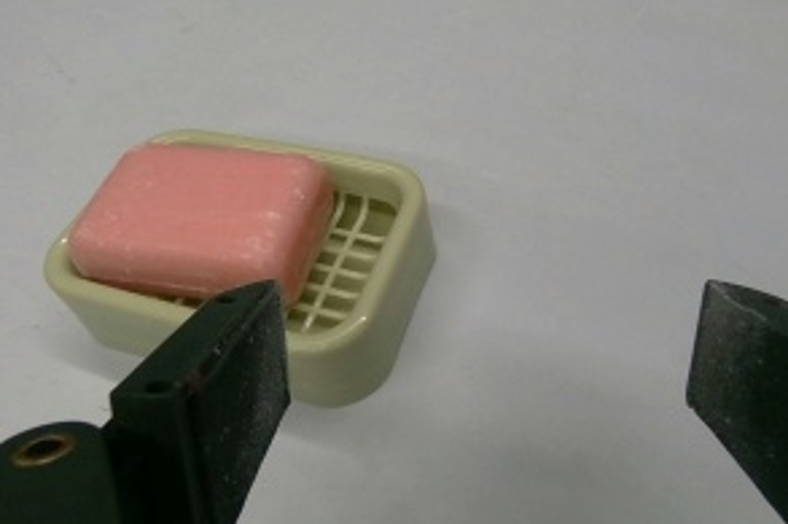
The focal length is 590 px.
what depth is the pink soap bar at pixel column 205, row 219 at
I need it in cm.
Somewhere near 18.7 cm.
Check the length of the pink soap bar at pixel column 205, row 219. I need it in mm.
I'd guess 78 mm.
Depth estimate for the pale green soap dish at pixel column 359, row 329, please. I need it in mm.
Approximately 175 mm.
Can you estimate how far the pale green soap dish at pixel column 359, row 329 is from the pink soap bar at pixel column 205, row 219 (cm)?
That's roughly 6.3 cm.
